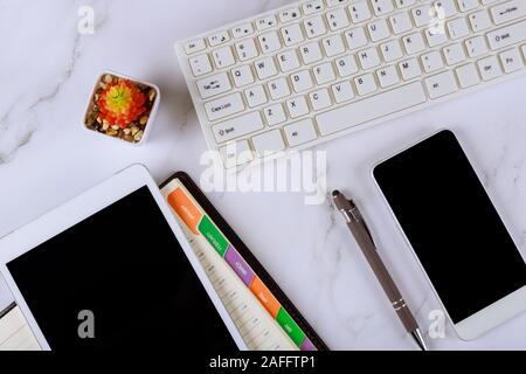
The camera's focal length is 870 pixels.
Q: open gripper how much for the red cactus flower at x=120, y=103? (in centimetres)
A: 3.5
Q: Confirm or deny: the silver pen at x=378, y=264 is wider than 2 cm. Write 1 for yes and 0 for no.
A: 0
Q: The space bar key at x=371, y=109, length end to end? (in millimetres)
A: 88
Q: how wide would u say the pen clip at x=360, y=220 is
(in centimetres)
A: 0.7
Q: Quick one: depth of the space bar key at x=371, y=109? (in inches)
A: 27.2
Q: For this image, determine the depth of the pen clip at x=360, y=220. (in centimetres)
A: 69.6
